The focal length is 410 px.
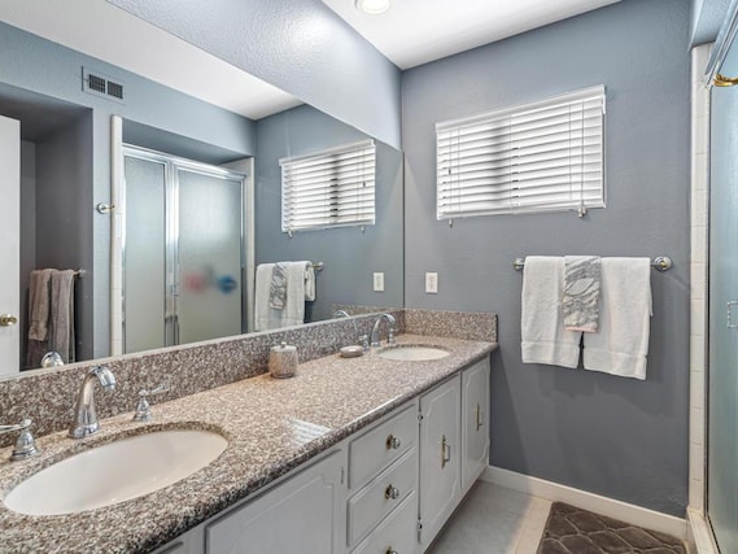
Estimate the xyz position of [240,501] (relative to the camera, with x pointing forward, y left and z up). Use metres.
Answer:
(0.79, 0.25, -0.44)

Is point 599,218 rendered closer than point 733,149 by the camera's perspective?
No

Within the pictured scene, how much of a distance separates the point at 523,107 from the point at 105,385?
215 centimetres

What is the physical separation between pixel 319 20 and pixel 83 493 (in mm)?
1958

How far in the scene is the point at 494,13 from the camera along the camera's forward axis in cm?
197

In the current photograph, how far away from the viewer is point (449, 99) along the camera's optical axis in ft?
7.68

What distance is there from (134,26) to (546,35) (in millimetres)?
1886

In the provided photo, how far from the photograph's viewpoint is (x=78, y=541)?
0.58 metres

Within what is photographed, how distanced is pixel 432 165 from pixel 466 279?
70 centimetres

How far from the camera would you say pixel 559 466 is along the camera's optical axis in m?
2.08

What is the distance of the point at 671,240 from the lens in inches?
71.4

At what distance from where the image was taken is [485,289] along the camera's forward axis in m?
2.25

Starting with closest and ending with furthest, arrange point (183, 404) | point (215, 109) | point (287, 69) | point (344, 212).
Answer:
1. point (183, 404)
2. point (215, 109)
3. point (287, 69)
4. point (344, 212)

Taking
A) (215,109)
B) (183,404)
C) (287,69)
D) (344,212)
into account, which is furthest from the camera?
(344,212)

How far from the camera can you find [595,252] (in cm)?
196

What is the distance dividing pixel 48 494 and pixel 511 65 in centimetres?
249

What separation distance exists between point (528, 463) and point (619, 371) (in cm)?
70

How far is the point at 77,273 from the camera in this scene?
40.6 inches

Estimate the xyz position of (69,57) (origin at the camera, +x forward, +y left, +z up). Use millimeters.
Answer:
(1013, 770, 563)

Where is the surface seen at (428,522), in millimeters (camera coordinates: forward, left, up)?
(1550, -224, -929)

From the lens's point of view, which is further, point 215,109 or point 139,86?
point 215,109

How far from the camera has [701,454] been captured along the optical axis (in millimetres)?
1769

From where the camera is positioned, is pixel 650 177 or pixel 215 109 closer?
pixel 215 109
